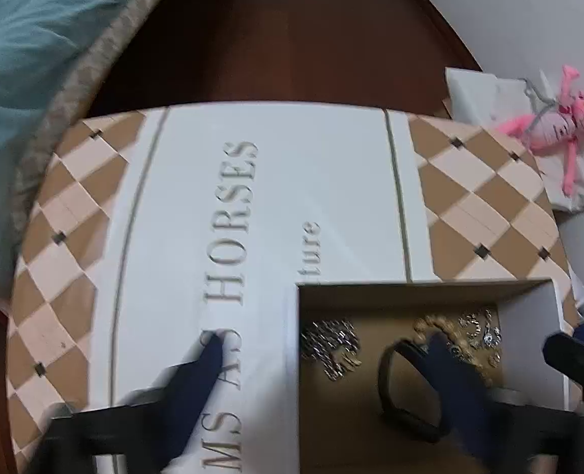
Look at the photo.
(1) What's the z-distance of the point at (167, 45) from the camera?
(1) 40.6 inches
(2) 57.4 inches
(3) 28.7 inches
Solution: (1)
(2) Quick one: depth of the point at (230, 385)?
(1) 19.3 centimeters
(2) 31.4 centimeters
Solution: (1)
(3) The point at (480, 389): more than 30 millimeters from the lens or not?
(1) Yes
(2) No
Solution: (1)
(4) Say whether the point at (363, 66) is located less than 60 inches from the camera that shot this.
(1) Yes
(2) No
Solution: (1)
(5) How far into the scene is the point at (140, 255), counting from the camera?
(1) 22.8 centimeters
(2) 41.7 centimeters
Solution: (1)
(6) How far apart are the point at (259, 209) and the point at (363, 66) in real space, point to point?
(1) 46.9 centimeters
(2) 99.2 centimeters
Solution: (2)
